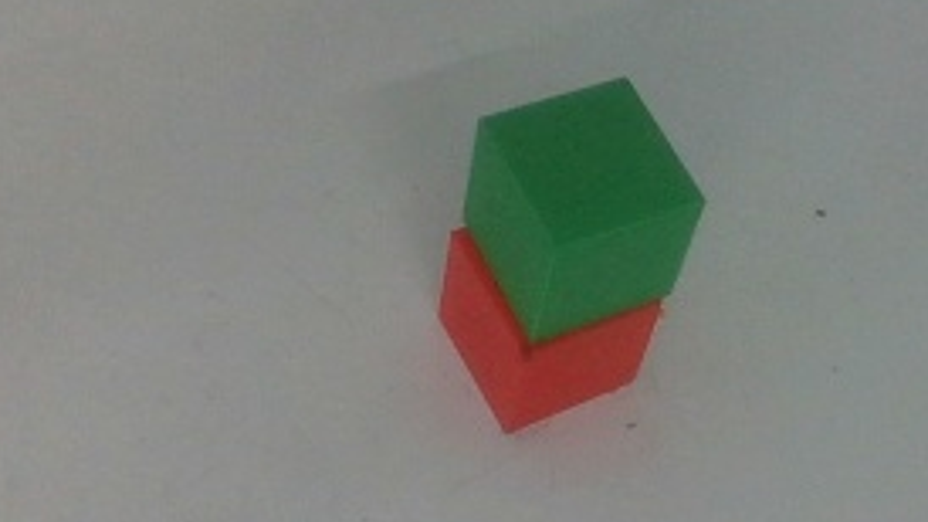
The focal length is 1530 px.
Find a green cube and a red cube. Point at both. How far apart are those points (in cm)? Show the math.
Green cube: at (580, 198), depth ≈ 42.4 cm
Red cube: at (543, 377), depth ≈ 47.1 cm
Difference across the image ≈ 5.4 cm
Depth difference = 47.1 − 42.4 = 4.7 cm
Total distance = √(difference across the image² + depth difference²) = √(5.4² + 4.7²) = 7.2 cm
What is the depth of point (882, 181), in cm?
57.4
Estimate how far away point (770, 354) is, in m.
0.524
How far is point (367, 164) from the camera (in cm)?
54.1
